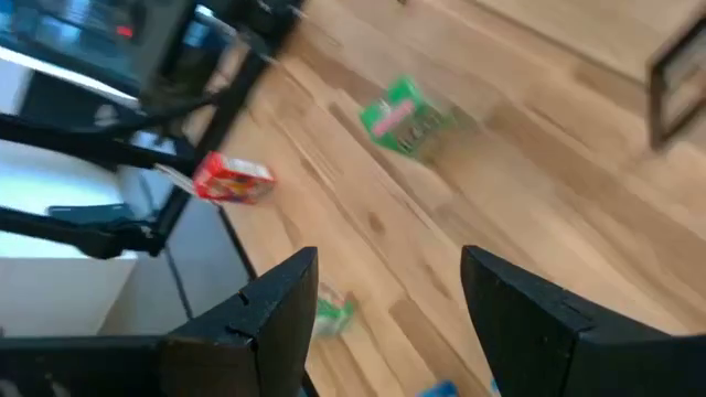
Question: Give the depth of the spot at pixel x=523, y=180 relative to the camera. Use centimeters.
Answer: Approximately 40.5 centimeters

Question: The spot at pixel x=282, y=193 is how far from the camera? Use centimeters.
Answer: Approximately 65.9 centimeters

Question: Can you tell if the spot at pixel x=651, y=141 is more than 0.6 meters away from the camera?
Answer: No

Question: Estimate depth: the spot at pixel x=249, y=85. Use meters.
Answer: Approximately 0.762 meters

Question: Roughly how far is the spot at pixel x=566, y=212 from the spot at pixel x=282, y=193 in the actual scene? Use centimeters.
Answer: Approximately 45.9 centimeters

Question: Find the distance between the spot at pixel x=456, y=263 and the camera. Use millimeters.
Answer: Approximately 440 millimeters

